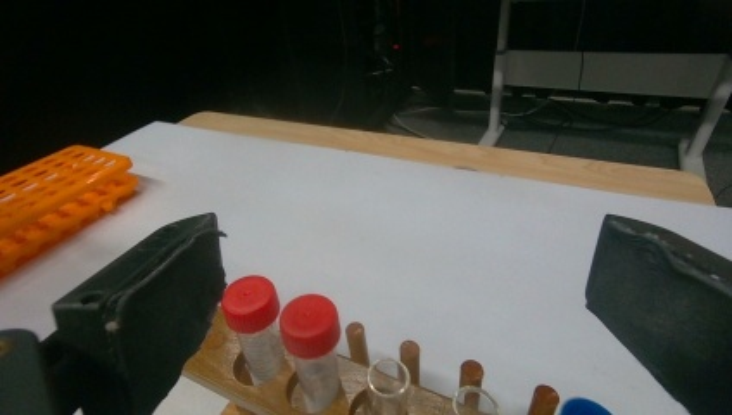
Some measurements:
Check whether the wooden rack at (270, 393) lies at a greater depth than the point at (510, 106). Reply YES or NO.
NO
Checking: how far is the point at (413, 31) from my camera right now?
The distance from the camera to the point at (413, 31) is 2022 mm.
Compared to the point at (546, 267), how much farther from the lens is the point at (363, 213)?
With the point at (546, 267) set to zero depth, the point at (363, 213) sits at 84 mm.
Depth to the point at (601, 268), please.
The depth of the point at (601, 268) is 80 mm.
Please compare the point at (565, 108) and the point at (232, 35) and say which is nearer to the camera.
In the comparison between the point at (565, 108) and the point at (232, 35), the closer to the camera is the point at (232, 35).
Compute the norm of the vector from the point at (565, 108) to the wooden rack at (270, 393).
distance from the point at (565, 108) to the wooden rack at (270, 393) is roughly 2166 mm
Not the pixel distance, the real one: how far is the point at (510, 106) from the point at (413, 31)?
The distance of the point at (510, 106) from the point at (413, 31) is about 658 mm.
